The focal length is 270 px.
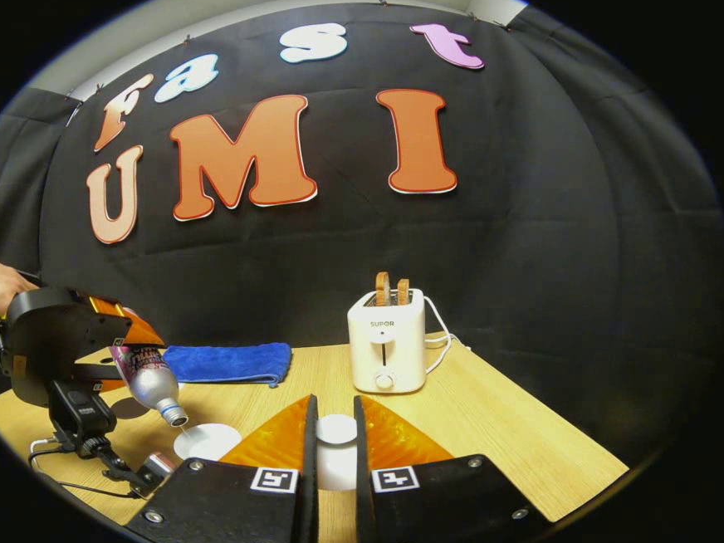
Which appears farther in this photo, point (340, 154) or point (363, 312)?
point (340, 154)

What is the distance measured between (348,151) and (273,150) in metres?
0.17

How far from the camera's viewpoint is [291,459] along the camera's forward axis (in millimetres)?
73

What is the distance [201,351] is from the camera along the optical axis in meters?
0.54

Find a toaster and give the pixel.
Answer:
[385,341]

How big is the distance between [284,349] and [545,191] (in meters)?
0.75

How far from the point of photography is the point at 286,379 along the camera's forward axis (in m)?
0.47

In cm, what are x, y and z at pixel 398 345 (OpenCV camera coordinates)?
(5.5, 12.2, 37.2)

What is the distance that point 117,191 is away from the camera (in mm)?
482

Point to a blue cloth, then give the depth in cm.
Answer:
(230,361), 50.6 cm

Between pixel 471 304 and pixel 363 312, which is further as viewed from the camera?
pixel 471 304

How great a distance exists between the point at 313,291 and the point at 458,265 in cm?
34.5

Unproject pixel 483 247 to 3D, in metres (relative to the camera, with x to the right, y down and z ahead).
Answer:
(0.290, -0.065, 0.582)

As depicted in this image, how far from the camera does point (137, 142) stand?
18.10 inches

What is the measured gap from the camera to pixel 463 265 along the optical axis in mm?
594

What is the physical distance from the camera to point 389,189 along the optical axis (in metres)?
0.55

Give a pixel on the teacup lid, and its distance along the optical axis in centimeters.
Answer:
(335,430), 10.5 centimeters

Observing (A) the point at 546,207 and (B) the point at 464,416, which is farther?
(A) the point at 546,207

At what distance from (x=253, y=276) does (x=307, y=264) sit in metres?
0.13

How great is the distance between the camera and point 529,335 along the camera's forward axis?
552 mm
